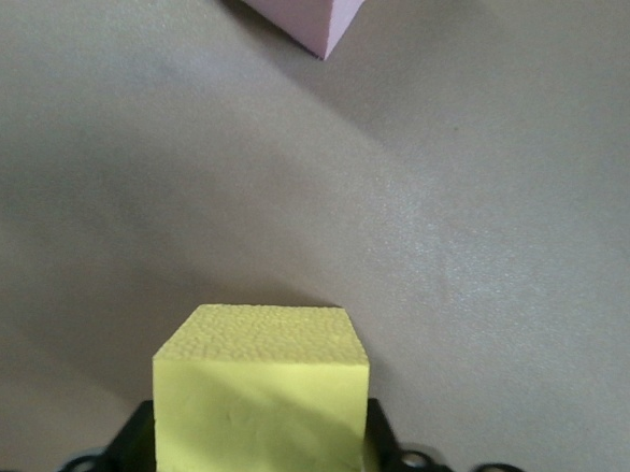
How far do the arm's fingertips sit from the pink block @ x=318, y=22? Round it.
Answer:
14 cm.
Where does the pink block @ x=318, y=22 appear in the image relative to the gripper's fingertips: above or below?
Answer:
Above.
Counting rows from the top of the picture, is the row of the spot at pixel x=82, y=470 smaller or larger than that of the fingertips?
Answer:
Larger.
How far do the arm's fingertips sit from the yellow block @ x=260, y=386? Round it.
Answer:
6 cm.
